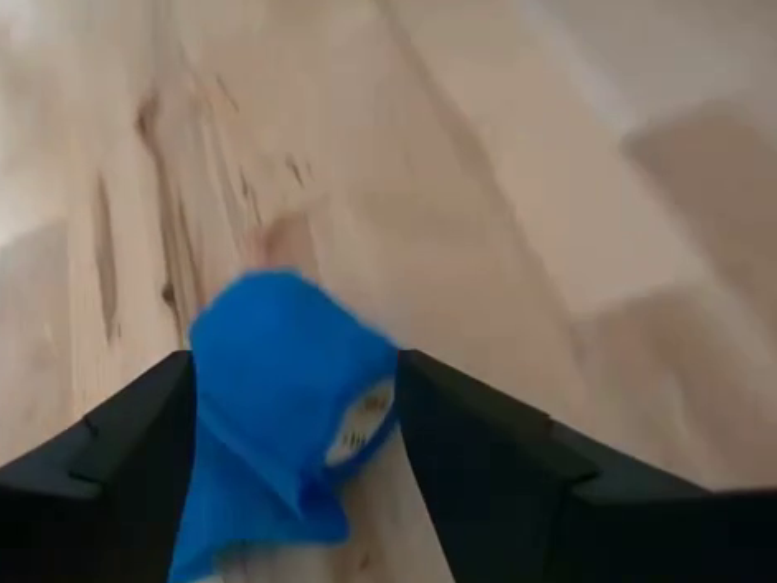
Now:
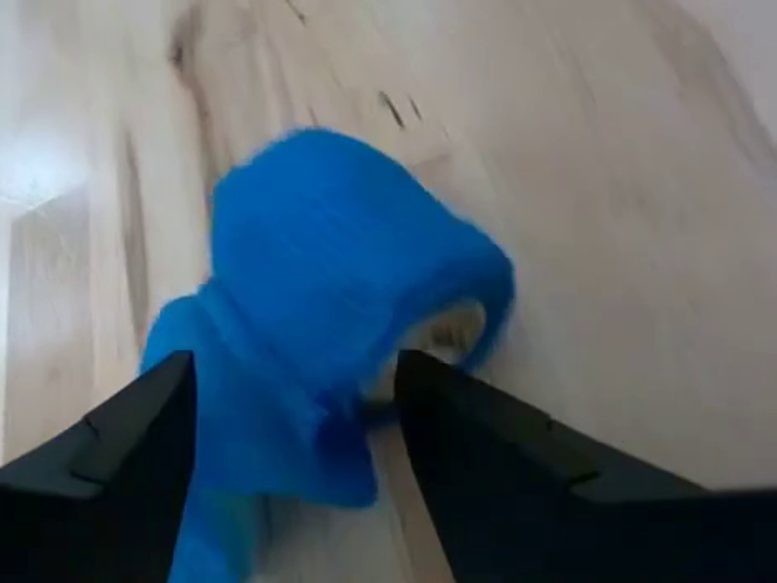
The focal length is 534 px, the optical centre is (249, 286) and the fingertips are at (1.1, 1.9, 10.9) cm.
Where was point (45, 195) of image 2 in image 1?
[29, 228]
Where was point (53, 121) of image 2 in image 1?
[36, 169]
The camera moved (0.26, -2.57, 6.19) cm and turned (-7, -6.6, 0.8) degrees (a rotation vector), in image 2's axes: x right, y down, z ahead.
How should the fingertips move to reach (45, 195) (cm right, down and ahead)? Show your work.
Same point in image 1: (29, 228)
Lens distortion: small
Corrected for the turn = (29, 228) rotated by (7, 6.6, -0.8) degrees = (93, 167)
Parallax in x = 93 - 45 = 48 px
Pixels from centre = 93 - 249 = -156 px
Depth = (focal length * move right - pixels from centre * move ahead) / parallax = (534 * 0.26 - (-156) * 6.19) / 48 = (138.84 - (-965.64)) / 48 = 1104.48 / 48 = 23.0 cm
Right of the camera = (x - centre x) * depth / focal length = (45 - 249) * 23.0 / 534 = -8.8 cm
Down from the camera = (y - centre y) * depth / focal length = (195 - 286) * 23.0 / 534 = -3.9 cm
Offset = (right, down, depth) - fingertips = (-8.8, -3.9, 23.0) - (1.1, 1.9, 10.9) = (-9.9, -5.8, 12.1) cm
Would the fingertips close on that exact spot? no
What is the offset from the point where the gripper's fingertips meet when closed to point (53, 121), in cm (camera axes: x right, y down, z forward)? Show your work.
Same point in image 1: (36, 169)
Lens distortion: small
Corrected for the turn = (36, 169) rotated by (7, 6.6, -0.8) degrees = (97, 107)
Parallax in x = 97 - 53 = 44 px
Pixels from centre = 97 - 249 = -152 px
Depth = (focal length * move right - pixels from centre * move ahead) / parallax = (534 * 0.26 - (-152) * 6.19) / 44 = (138.84 - (-940.88)) / 44 = 1079.72 / 44 = 24.5 cm
Right of the camera = (x - centre x) * depth / focal length = (53 - 249) * 24.5 / 534 = -9.0 cm
Down from the camera = (y - centre y) * depth / focal length = (121 - 286) * 24.5 / 534 = -7.6 cm
Offset = (right, down, depth) - fingertips = (-9.0, -7.6, 24.5) - (1.1, 1.9, 10.9) = (-10.1, -9.5, 13.6) cm
Would the fingertips close on that exact spot? no
